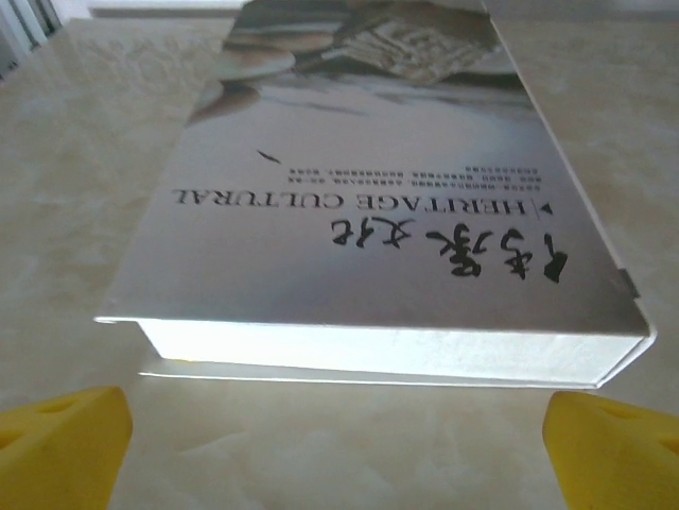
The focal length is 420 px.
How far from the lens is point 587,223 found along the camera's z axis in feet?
0.505

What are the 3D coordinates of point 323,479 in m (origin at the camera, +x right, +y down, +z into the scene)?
(-0.003, 0.072, 0.135)

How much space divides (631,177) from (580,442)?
0.208 meters

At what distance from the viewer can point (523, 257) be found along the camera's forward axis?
0.142 m

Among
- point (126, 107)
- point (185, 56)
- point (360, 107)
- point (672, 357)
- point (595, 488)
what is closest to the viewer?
point (595, 488)

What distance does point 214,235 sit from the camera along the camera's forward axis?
0.148m

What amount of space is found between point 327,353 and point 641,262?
0.157m

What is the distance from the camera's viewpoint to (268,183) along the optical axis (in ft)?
0.548

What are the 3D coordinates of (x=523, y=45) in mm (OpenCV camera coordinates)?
(158, -176, 341)

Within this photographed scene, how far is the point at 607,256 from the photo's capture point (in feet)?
0.469

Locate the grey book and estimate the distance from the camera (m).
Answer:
(371, 191), 0.164 m

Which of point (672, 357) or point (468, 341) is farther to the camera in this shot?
point (672, 357)

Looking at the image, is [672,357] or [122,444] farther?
[672,357]

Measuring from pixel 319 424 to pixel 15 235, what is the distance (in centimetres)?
17.9

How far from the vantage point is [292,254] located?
143 millimetres

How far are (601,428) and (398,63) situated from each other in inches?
8.38

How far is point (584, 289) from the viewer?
13.4cm

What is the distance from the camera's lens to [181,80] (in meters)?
0.308
